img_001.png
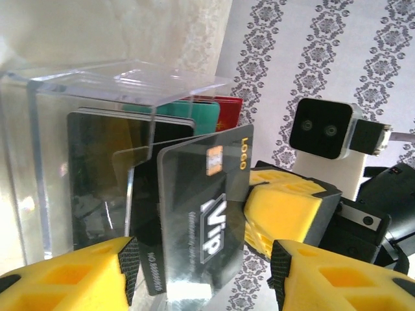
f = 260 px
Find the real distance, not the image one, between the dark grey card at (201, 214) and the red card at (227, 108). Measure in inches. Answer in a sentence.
That's roughly 3.6 in.
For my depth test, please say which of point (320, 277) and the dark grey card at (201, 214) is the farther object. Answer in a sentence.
The dark grey card at (201, 214) lies farther out.
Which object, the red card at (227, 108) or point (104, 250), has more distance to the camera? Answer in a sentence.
I'd go with the red card at (227, 108).
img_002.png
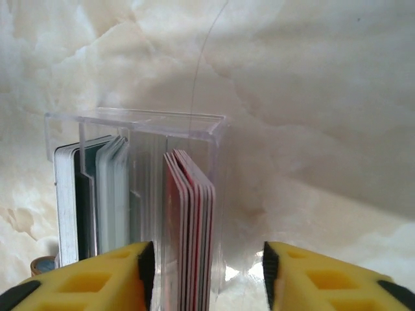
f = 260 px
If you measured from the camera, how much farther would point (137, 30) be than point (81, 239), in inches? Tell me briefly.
1.2 in more distance.
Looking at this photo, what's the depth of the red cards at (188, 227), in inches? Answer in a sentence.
It's 4.0 in away.
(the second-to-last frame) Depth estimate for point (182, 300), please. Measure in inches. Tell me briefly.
Roughly 4.2 in.
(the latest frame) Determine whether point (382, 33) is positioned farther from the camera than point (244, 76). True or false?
false
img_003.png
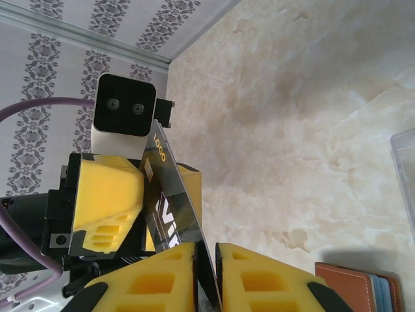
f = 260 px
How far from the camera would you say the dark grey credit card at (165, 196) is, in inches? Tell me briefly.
Close to 4.4 in.
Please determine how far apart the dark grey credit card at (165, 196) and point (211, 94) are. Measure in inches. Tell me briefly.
Just about 18.6 in.
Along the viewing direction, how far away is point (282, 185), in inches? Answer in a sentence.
That's 14.1 in.
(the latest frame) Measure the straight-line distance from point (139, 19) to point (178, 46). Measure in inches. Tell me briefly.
5.6 in or so.
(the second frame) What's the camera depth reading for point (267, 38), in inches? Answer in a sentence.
It's about 4.6 in away.
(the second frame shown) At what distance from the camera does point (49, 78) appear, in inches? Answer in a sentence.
The depth is 7.3 in.
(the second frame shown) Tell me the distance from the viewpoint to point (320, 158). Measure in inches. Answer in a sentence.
That's 4.5 in.
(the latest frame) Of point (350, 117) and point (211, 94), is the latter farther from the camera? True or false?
true
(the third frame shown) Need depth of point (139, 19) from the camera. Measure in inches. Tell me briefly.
Looks like 25.7 in.
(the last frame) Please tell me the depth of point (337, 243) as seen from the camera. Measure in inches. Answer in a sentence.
It's roughly 11.1 in from the lens.
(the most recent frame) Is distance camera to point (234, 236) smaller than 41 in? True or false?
true
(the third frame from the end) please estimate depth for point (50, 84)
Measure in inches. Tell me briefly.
Somewhere near 4.0 in.
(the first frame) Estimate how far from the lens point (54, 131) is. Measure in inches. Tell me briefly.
Roughly 4.3 in.
